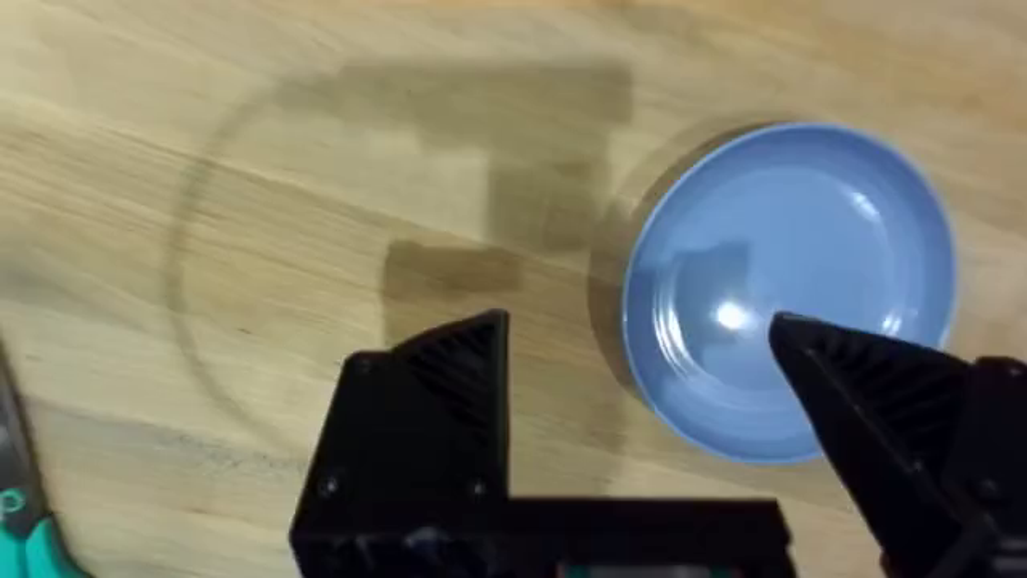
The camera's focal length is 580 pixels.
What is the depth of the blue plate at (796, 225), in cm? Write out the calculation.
Real span ≈ 17.2 cm
Edges: (652, 404), (912, 168)
Span in pixels = √((912 − 652)² + (404 − 168)²) = 351 px
Distance = focal length × real span / span in pixels = 580 × 17.2 / 351 = 28.4 cm
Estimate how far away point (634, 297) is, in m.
0.301
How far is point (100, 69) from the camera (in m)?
0.267
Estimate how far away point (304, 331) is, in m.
0.298
